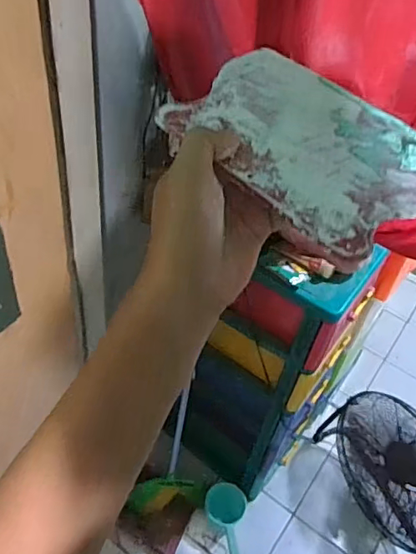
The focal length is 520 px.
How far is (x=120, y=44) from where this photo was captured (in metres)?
0.819

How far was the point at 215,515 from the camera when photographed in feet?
6.425

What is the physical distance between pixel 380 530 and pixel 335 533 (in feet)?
0.562

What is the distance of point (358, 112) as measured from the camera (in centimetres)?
38.6

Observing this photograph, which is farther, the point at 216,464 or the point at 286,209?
the point at 216,464

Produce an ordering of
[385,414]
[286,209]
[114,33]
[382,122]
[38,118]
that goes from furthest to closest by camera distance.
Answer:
1. [385,414]
2. [114,33]
3. [38,118]
4. [382,122]
5. [286,209]

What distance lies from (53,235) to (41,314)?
0.153 meters

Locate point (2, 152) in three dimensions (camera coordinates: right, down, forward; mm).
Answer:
(-245, -150, 614)

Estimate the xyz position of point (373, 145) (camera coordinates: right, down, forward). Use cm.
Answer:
(11.5, -9.2, 36.2)

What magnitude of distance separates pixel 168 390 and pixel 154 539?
5.910ft

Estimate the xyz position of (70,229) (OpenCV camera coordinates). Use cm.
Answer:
(-23.2, -8.1, 87.4)

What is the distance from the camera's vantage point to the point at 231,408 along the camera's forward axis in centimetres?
194.2

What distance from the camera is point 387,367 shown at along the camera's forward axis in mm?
2559

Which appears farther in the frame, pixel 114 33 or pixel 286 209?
pixel 114 33

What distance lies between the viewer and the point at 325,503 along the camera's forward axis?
208.8cm

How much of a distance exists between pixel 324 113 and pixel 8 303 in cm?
56.4

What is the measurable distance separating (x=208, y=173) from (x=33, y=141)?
16.41 inches

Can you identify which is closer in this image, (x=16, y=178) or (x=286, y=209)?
(x=286, y=209)

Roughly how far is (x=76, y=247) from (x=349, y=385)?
170.9 centimetres

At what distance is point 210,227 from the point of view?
1.005ft

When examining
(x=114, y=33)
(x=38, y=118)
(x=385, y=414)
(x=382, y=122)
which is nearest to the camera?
(x=382, y=122)

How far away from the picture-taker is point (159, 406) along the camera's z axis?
34.7 cm

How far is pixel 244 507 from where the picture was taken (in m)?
1.961
